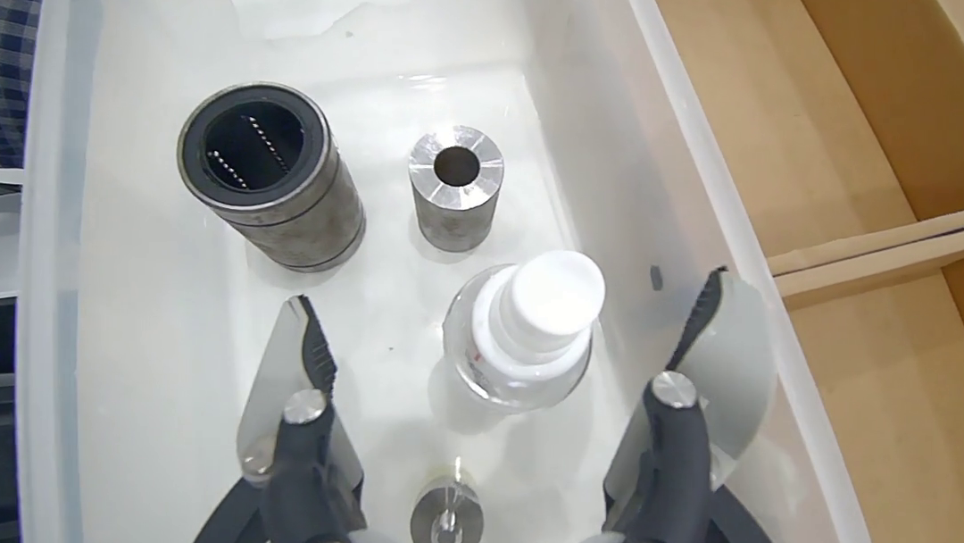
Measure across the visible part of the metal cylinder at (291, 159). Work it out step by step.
Real size ≈ 4.9 cm
Endpoints: (235, 228), (325, 119)
Apparent size = sqrt((325 - 235)^2 + (228 - 119)^2) = 141 px
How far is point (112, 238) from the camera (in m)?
0.139
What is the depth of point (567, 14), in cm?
18.8
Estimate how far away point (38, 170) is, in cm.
11.0
